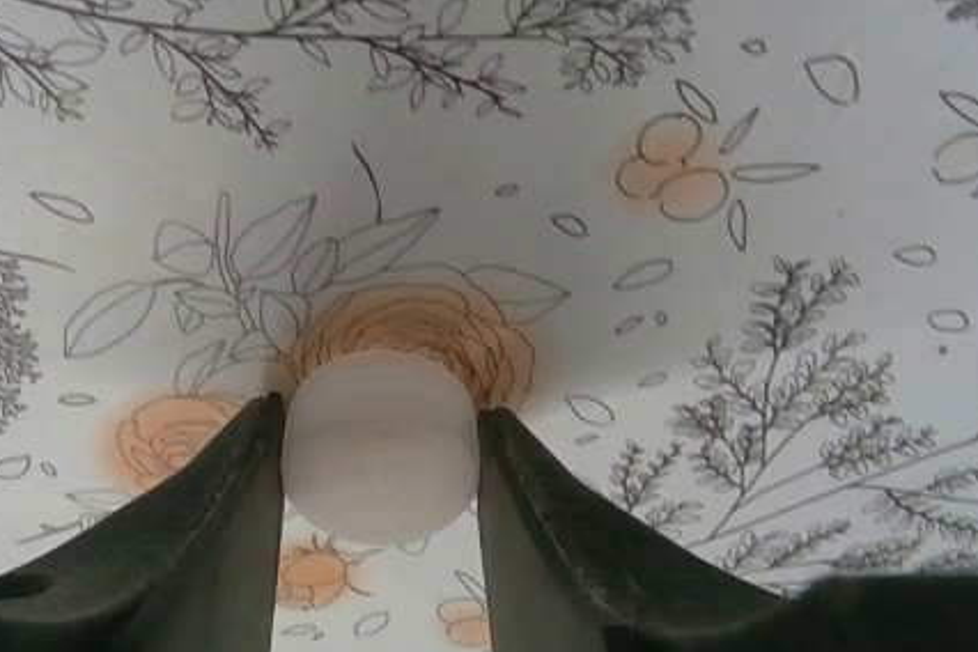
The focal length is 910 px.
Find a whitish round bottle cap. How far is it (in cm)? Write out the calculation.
Pixel: (379, 453)
Endpoints: (381, 352), (381, 542)
Apparent span = 542 - 352 = 190 px
True span ≈ 3.0 cm
Depth = focal length * true span / apparent span = 910 * 3.0 / 190 = 14.4 cm
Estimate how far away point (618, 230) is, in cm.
13.1
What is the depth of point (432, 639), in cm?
19.2
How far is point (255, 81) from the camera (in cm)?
11.7
